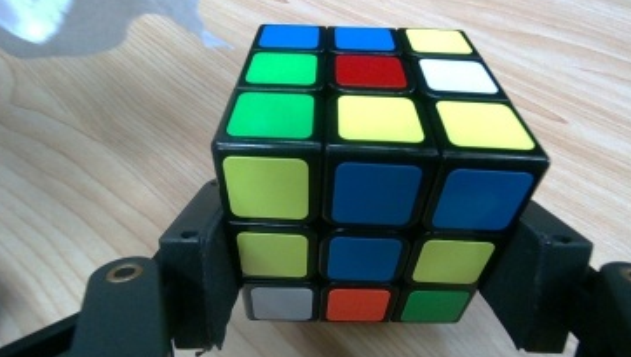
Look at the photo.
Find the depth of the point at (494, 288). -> 3.0 inches, roughly.
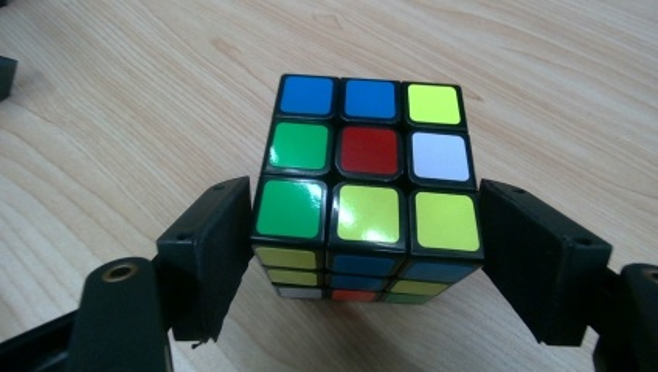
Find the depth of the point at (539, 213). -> 3.0 inches, roughly.
